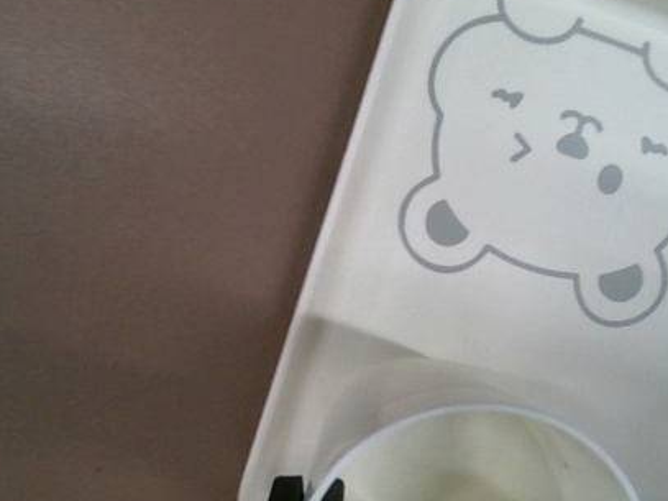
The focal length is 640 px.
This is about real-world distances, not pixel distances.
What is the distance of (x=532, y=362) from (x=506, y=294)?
25mm

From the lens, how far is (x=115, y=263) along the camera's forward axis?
211mm

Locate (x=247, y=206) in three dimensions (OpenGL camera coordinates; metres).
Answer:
(-0.028, 0.014, -0.211)

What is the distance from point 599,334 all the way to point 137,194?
6.35 inches

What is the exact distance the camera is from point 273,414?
0.206 metres

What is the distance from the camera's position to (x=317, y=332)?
0.210 m

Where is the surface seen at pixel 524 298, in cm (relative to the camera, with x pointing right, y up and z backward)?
(6.4, -1.6, -21.1)

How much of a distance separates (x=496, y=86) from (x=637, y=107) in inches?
1.85

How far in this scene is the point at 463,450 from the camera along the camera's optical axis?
0.210 metres

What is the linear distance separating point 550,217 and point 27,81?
0.174m

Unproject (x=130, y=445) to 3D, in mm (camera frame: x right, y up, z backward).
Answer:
(-70, -67, -215)

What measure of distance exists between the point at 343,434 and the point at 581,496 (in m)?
0.075

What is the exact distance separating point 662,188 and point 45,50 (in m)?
0.205

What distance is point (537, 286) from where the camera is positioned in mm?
211

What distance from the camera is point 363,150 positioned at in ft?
0.668

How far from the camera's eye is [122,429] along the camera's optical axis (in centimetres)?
21.5

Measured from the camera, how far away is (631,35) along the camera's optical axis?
206 mm

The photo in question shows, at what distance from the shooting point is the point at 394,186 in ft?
0.682
